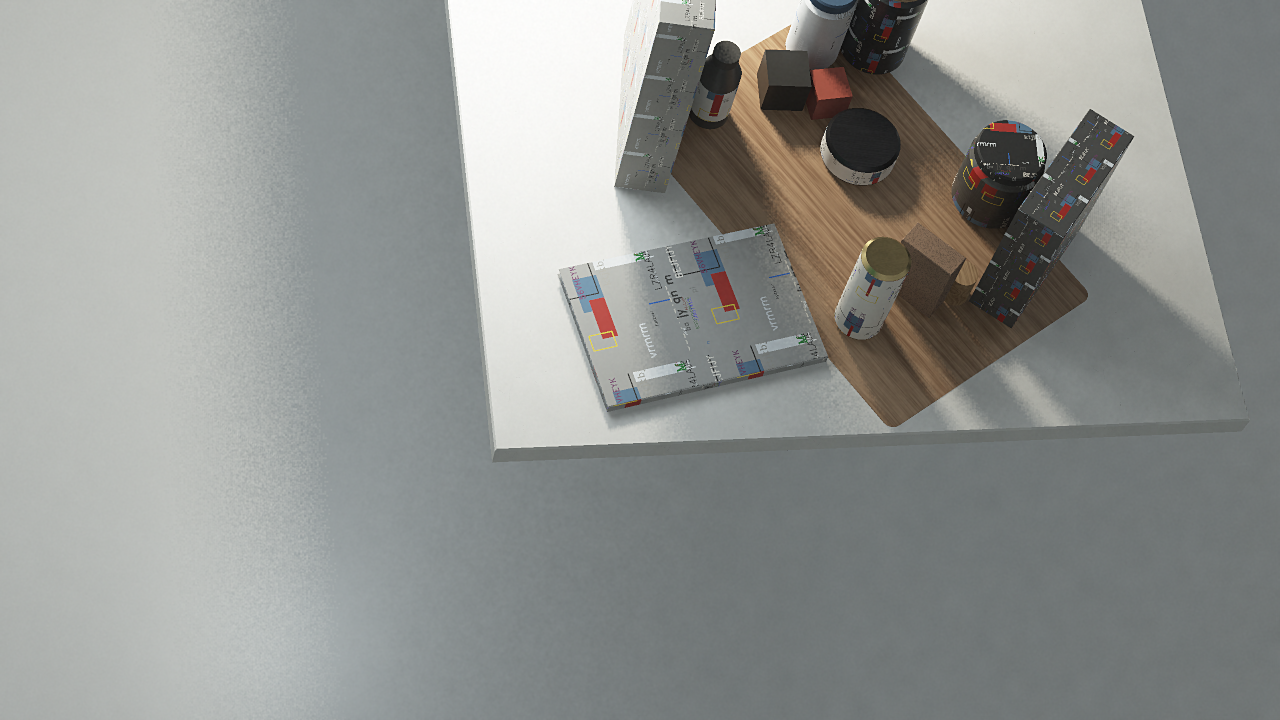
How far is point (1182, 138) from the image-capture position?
3885 mm

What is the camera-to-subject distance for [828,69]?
2.848 meters

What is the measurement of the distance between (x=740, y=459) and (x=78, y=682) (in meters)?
0.933

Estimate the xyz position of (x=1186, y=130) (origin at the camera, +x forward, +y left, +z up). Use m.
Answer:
(3.894, -0.833, 0.350)

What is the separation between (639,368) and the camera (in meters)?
2.663

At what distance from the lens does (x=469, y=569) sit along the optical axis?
3.366 meters

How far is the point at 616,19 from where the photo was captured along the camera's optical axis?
9.468 feet

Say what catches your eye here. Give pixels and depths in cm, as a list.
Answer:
- cylinder [962,284]: 273.4 cm

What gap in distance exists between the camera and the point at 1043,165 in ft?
9.041

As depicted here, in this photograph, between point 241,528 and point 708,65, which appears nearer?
point 708,65

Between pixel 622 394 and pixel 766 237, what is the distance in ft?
0.846

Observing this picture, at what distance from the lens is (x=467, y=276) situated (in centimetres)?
357.7

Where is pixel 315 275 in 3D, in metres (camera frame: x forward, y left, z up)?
(3.540, 0.450, 0.117)

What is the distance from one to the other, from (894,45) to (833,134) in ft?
0.427

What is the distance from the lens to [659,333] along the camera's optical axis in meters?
2.687

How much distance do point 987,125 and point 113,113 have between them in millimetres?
1406

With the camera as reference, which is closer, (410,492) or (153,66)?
(410,492)

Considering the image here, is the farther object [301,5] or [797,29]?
[301,5]
